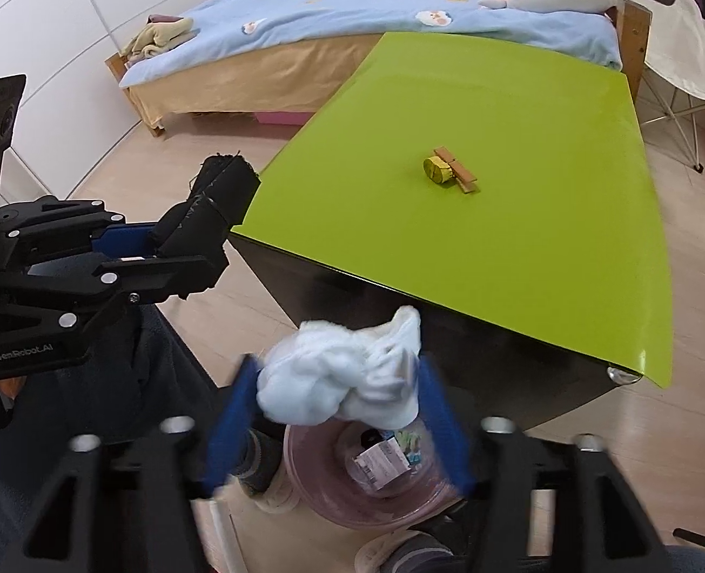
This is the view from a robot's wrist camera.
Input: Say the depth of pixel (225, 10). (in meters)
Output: 1.085
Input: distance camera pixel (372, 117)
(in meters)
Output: 0.379
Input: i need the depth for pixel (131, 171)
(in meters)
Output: 1.292
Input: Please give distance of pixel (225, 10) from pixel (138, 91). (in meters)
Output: 0.567
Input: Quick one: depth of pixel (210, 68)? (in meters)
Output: 0.853
